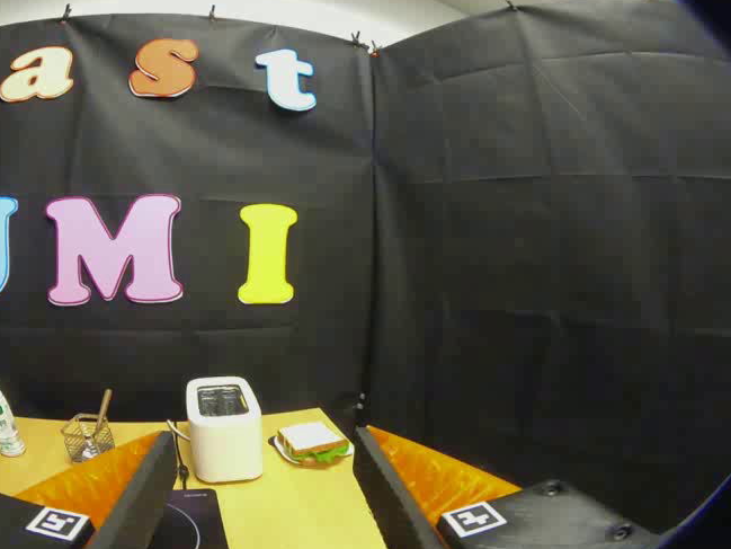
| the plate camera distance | 65 centimeters. |
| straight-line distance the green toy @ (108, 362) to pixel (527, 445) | Green toy not found. |
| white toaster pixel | (225, 428) |
